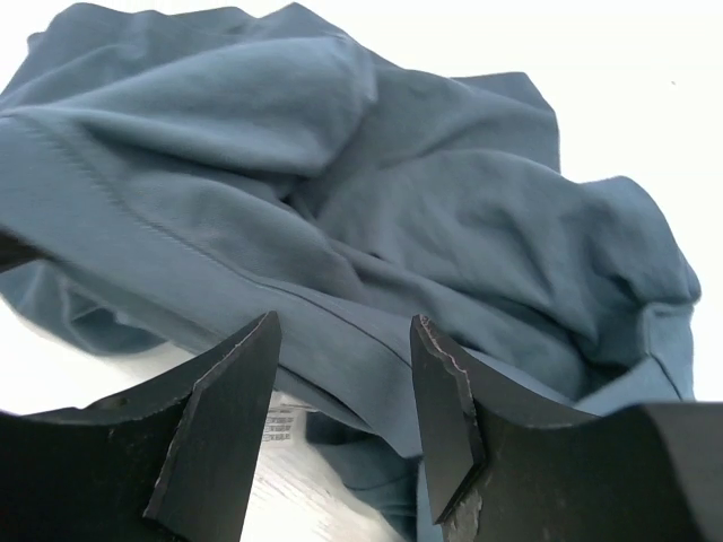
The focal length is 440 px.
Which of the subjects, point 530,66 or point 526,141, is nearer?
point 526,141

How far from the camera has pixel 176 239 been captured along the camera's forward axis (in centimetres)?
13.2

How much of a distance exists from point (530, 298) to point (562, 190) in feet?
0.173

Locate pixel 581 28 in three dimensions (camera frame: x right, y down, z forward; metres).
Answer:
(0.170, -0.194, 0.340)

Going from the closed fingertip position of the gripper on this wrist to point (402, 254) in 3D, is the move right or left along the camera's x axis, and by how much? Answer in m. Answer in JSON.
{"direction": "right", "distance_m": 0.027}

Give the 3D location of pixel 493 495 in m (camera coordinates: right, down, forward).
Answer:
(0.018, 0.031, 0.062)

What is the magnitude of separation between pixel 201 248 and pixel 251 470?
2.63 inches

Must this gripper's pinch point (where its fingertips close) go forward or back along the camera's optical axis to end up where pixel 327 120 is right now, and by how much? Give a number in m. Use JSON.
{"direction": "forward", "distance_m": 0.043}

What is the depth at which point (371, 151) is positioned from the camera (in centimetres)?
25.8

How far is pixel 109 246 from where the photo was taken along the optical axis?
118 millimetres

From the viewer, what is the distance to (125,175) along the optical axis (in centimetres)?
12.4

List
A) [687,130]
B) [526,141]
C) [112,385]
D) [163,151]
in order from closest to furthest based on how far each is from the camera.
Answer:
[163,151], [112,385], [526,141], [687,130]

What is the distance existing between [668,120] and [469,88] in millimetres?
155

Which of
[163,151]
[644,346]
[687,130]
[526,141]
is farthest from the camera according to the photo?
[687,130]

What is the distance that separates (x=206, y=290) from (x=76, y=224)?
3.9 cm

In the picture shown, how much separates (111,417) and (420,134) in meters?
0.235

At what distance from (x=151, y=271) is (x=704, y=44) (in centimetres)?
42.3

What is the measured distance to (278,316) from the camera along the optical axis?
0.483 ft

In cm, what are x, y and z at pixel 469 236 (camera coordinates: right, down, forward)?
(5.2, -2.0, 21.5)

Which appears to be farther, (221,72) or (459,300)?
(459,300)

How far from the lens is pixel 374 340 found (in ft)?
0.515

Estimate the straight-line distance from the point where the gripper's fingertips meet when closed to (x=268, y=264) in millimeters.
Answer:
34

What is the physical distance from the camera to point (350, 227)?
242 mm

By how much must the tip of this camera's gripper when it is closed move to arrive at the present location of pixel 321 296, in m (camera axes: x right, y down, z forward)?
(-0.008, -0.010, 0.007)

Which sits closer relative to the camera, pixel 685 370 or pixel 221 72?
pixel 221 72

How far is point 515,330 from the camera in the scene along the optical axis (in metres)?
0.215

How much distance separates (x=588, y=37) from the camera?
33.7cm
